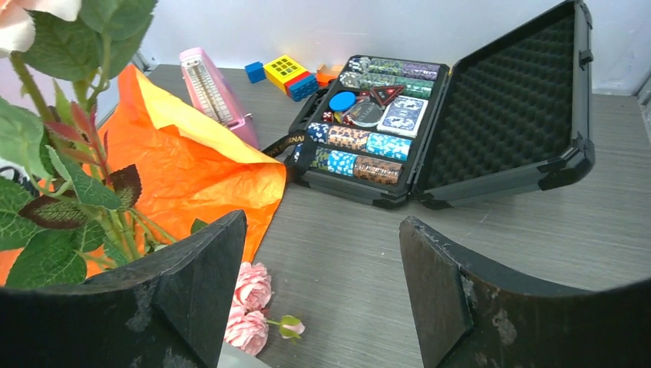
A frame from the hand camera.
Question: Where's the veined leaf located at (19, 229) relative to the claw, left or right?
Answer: left

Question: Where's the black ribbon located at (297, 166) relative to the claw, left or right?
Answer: left

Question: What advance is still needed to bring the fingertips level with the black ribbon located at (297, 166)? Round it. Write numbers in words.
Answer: eleven inches

